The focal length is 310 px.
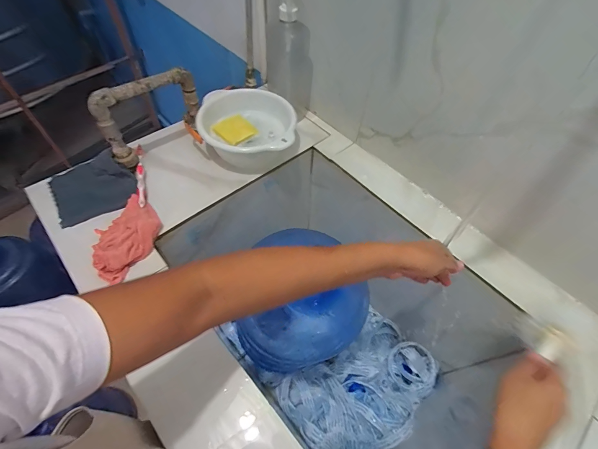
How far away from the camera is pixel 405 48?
1.778ft

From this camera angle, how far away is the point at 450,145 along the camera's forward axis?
0.56 meters

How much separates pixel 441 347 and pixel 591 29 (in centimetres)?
63.9

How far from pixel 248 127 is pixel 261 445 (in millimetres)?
584

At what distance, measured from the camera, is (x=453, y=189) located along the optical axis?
0.61m

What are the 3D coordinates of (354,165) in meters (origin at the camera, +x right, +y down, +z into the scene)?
(0.126, -0.135, 0.700)

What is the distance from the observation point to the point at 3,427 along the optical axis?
0.17m

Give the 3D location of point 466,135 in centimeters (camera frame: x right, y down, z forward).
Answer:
(28.6, -15.3, 52.5)

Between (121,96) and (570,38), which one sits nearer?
(570,38)

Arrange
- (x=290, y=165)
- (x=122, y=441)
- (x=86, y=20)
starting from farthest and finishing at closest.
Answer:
(x=86, y=20) → (x=290, y=165) → (x=122, y=441)

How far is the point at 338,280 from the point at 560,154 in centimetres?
37.4

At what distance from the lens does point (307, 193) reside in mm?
805

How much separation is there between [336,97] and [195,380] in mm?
644

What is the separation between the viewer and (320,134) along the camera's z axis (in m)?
0.76

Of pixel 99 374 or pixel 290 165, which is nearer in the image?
pixel 99 374

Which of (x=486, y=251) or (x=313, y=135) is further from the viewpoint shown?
(x=313, y=135)

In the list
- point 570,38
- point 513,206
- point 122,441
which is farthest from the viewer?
point 513,206

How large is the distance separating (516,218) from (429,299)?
0.911ft

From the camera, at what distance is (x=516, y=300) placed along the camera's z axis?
1.752 feet

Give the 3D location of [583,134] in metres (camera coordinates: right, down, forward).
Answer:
(0.377, -0.120, 0.407)

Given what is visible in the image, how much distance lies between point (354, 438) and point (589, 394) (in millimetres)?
450

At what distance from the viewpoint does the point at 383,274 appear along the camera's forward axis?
0.37m

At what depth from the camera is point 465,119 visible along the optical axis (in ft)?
1.67
